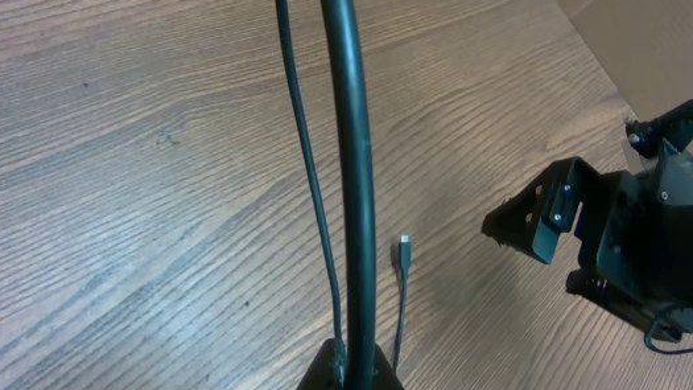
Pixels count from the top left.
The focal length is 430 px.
Q1. Depth to the point at (24, 57), please. (Unit: cm)
A1. 33.6 centimeters

Q2. Depth to the point at (607, 0), please. (Unit: cm)
A2. 66.6 centimeters

Q3. Depth to the point at (523, 117), please. (Unit: cm)
A3. 56.9 centimeters

Q4. Depth to the point at (409, 341), please. (Unit: cm)
A4. 38.4 centimeters

Q5. Depth to the point at (535, 124), please. (Unit: cm)
A5. 57.4 centimeters

